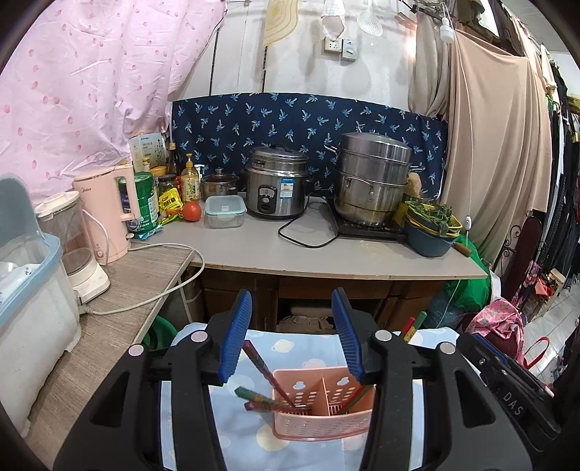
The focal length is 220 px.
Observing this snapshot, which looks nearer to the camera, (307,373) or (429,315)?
(307,373)

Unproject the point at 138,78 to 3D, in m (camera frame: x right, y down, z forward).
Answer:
(-0.607, -0.626, 0.561)

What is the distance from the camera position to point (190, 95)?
942 mm

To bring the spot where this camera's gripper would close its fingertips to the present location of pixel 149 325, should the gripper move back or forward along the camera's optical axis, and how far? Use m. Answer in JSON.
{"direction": "forward", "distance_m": 0.208}

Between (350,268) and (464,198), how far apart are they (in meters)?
0.798

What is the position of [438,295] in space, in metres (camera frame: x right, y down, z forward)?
(0.715, 0.292, 0.878)

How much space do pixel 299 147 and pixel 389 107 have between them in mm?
506

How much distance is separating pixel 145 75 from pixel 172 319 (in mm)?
953

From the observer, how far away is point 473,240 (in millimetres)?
1051

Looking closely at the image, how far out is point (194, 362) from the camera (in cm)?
6.2

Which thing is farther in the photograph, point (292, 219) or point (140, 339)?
point (292, 219)

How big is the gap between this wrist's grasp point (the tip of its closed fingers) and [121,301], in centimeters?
43.4

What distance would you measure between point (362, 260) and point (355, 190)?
24.4 centimetres

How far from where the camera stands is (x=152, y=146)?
0.838m

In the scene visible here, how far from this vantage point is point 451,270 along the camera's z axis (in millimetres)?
637

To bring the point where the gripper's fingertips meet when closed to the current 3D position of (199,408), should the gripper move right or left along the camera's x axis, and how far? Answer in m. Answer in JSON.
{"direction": "left", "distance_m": 0.025}

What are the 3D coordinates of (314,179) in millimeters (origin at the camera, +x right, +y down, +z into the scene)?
(119, -279, 1100)

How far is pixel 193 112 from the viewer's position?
35.83 inches

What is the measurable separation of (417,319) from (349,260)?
0.442m

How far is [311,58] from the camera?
0.878 metres

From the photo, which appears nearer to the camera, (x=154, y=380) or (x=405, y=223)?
(x=154, y=380)

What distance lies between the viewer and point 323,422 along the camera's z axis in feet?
0.592

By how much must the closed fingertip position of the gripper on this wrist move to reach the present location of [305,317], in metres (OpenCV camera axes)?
(0.075, 0.388, 0.959)

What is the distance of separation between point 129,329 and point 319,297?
0.608 m

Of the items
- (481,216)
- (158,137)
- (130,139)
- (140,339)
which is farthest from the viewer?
(481,216)

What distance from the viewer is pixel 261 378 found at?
1.099ft

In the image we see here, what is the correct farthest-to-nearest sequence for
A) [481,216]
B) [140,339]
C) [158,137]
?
[481,216] > [158,137] > [140,339]
